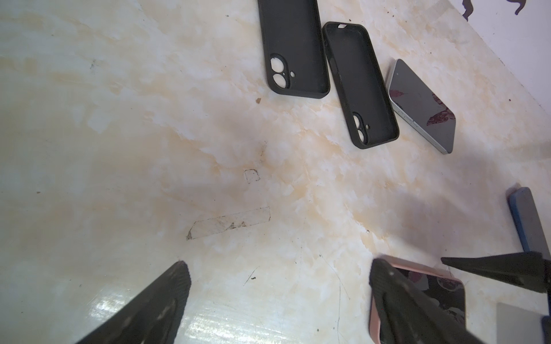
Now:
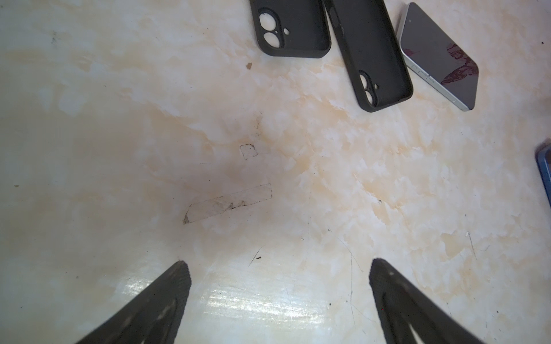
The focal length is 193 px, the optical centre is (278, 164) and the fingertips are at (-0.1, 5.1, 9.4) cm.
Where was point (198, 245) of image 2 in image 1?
[198, 261]
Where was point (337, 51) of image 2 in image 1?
[335, 94]
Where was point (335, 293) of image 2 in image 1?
[323, 319]
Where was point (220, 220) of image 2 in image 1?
[220, 238]
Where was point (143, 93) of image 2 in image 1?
[164, 117]
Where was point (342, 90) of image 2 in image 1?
[338, 127]
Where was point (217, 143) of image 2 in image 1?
[224, 166]
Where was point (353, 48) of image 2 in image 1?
[349, 93]
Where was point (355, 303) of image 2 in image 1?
[341, 331]
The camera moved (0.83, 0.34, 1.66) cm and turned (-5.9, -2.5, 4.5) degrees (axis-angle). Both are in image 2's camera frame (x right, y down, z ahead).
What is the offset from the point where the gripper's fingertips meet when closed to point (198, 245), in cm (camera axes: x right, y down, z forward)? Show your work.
In image 1: (198, 261)
Lens distortion: small
With the camera's turn undone = (198, 261) rotated by (5.9, 2.5, -4.5) degrees = (218, 241)
Parallax in x = 218 - 198 = 20 px
Pixels from centre = 218 - 278 = -60 px
Depth = (focal length · move right - pixels from centre · move ahead) / parallax = (193 · 0.83 - (-60) · 1.66) / 20 = (160.19 - (-99.6)) / 20 = 259.79 / 20 = 13.0 cm
Right of the camera ≈ -5.4 cm
Down from the camera ≈ 5.1 cm
From the fingertips = (right, down, depth) - fingertips = (-5.4, 5.1, 13.0) - (-0.1, 5.1, 9.4) = (-5.3, 0.0, 3.6) cm
Is that point where the fingertips would close? no
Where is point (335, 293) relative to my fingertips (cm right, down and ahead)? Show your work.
In image 1: (323, 319)
Lens distortion: small
With the camera's turn undone = (323, 319) rotated by (5.9, 2.5, -4.5) degrees = (339, 286)
Parallax in y = 286 - 293 = -7 px, too small to triangulate
Estimated depth ≈ 17.2 cm
Right of the camera ≈ 5.0 cm
Down from the camera ≈ 10.8 cm
From the fingertips = (right, down, depth) - fingertips = (5.0, 10.8, 17.2) - (-0.1, 5.1, 9.4) = (5.1, 5.7, 7.8) cm
Is that point where the fingertips would close? no
